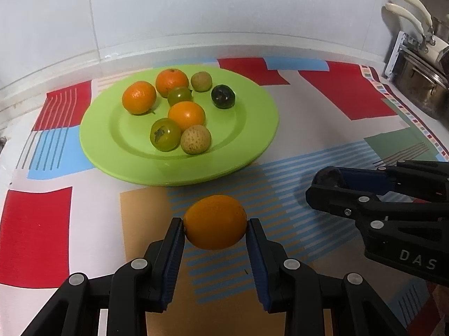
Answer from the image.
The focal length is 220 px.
With a depth crop keeping only points closer than some threshold, which of the dark round fruit at pixel (222, 95) or the orange fruit at pixel (214, 223) could be kept while the other is removed?
[a] the orange fruit
[b] the dark round fruit

[a]

Does the part of the green plate at pixel (113, 136) lie within pixel columns width / 2 to width?
[a] no
[b] yes

[a]

